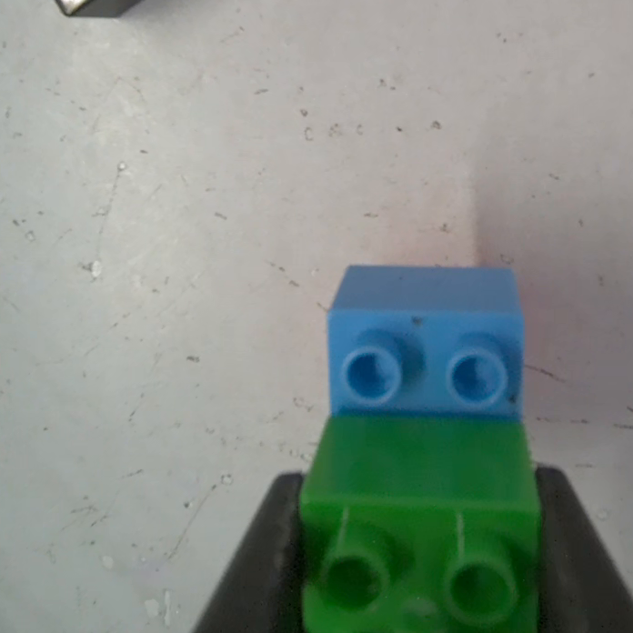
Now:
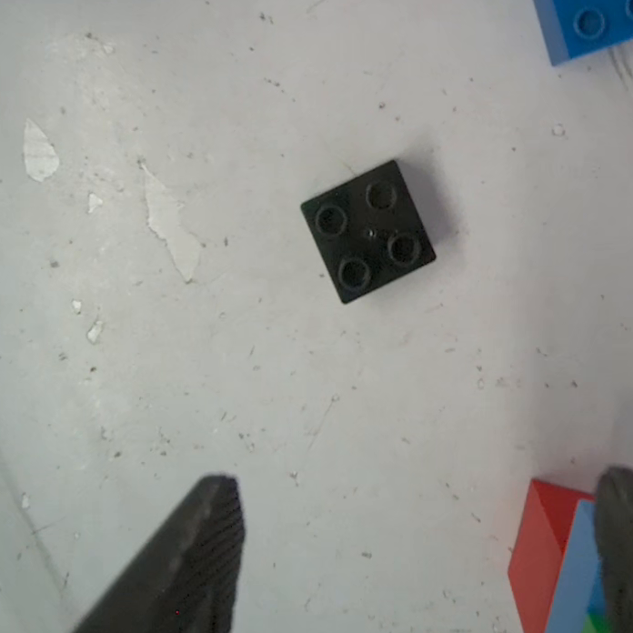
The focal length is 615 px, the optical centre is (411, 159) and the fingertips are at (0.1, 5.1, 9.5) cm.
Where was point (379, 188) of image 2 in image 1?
out of view
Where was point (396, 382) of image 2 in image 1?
[196, 140]
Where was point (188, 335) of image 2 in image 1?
out of view
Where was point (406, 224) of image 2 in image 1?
out of view
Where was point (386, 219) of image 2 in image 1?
out of view
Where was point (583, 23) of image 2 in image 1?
out of view
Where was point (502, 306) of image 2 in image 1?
[324, 22]
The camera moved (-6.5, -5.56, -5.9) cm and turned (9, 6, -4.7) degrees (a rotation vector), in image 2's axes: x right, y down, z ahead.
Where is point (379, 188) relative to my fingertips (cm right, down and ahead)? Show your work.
In image 1: out of view, so can't triangulate
Depth ≈ 18.4 cm
Right of the camera = (x - centre x) · depth / focal length = (379 - 411) · 18.4 / 615 = -1.0 cm
Down from the camera = (y - centre y) · depth / focal length = (188 - 159) · 18.4 / 615 = 0.9 cm
From the fingertips = (right, down, depth) - fingertips = (-1.0, 0.9, 18.4) - (0.1, 5.1, 9.5) = (-1.1, -4.2, 8.9) cm
Would closing now pinch that exact spot? no
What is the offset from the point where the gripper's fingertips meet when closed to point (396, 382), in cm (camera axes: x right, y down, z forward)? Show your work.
In image 1: (196, 140)
Lens distortion: small
Corrected for the turn = (196, 140) rotated by (-9, -6, 4.7) degrees = (118, 217)
Shift in x = 118 - 396 = -278 px
Pixels from centre = 118 - 411 = -293 px
Depth = (focal length · move right - pixels from centre · move ahead) / shift = (615 · (-6.5) - (-293) · (-5.9)) / (-278) = (-3997.5 - 1728.7) / (-278) = -5726.2 / (-278) = 20.6 cm
Right of the camera ≈ -0.5 cm
Down from the camera ≈ 7.0 cm
From the fingertips = (right, down, depth) - fingertips = (-0.5, 7.0, 20.6) - (0.1, 5.1, 9.5) = (-0.6, 1.9, 11.1) cm
Would closing now pinch that exact spot? no
